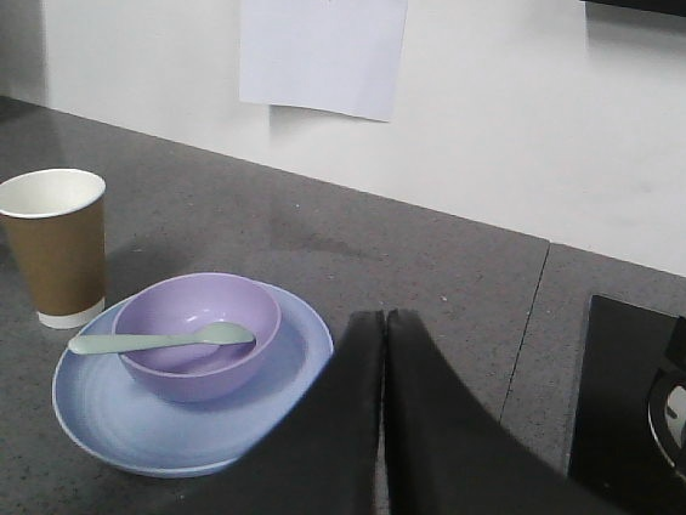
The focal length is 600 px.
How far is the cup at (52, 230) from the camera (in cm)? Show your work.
Physical size: about 14.5 cm
Edge pixels: (52, 169), (52, 327)
Apparent size = 327 - 169 = 158 px
Distance from the camera = focal length * physical size / apparent size = 600 * 14.5 / 158 = 55.1 cm
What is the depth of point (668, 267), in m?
0.742
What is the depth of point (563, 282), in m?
0.701
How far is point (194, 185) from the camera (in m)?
0.823
